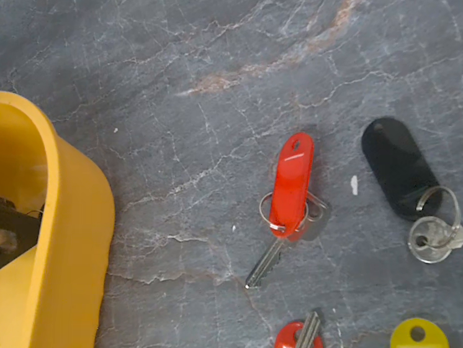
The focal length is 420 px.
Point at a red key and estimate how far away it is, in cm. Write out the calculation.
Position in the image: (290, 189)
Endpoints: (285, 237), (297, 133)
Apparent size = sqrt((297 - 285)^2 + (237 - 133)^2) = 105 px
Actual size: about 5.0 cm
Distance = focal length * actual size / apparent size = 420 * 5.0 / 105 = 20.0 cm
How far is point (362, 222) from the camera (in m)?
0.195
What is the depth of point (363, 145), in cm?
19.9
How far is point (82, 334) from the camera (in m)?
0.212
